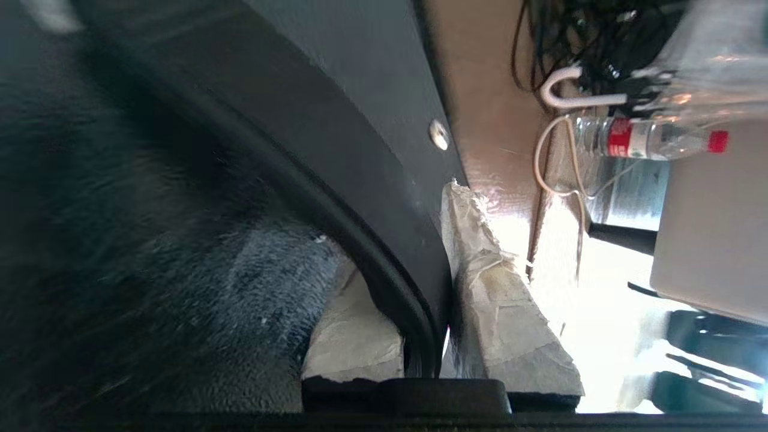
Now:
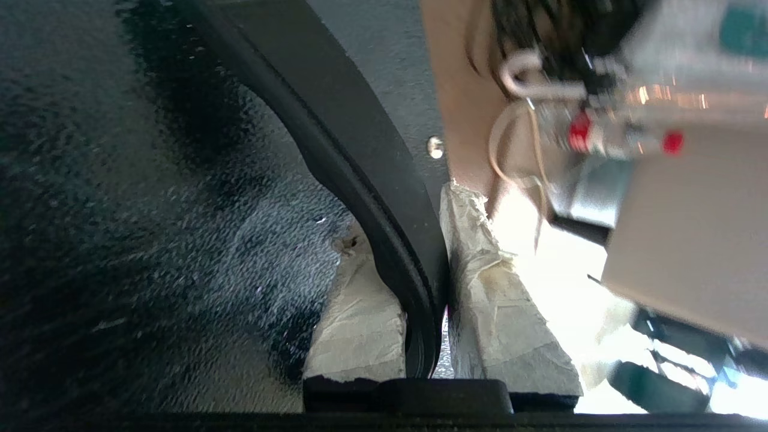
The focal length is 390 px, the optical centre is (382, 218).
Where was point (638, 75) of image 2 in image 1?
[683, 78]
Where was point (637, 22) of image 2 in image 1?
[678, 29]
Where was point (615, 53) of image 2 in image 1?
[657, 59]
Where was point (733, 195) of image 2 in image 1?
out of view
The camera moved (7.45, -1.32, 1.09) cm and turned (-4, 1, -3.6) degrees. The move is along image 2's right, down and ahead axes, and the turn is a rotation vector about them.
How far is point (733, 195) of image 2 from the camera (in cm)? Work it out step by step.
Same point in image 1: out of view, so can't triangulate
Depth ≈ 60.4 cm
